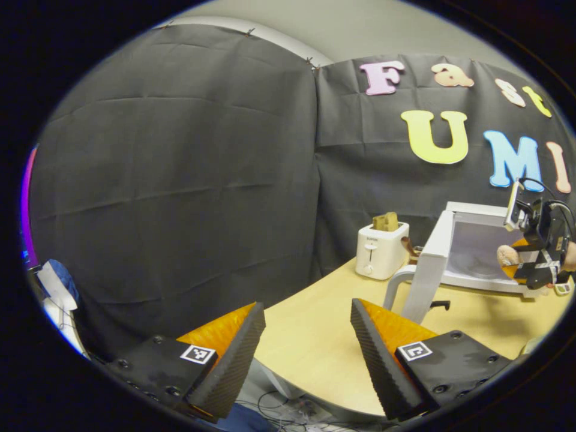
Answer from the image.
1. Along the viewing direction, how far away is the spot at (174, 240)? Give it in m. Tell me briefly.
Its depth is about 0.607 m.
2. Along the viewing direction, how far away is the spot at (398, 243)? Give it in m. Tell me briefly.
Its depth is about 0.566 m.
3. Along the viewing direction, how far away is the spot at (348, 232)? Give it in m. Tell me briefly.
Its depth is about 1.044 m.
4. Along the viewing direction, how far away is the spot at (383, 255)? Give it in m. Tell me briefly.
Its depth is about 0.541 m.
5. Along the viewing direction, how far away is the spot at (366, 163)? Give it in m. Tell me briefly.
Its depth is about 0.916 m.
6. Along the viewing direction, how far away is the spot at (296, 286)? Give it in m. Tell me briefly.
Its depth is about 1.016 m.
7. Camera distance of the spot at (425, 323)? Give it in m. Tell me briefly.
That's 0.290 m.
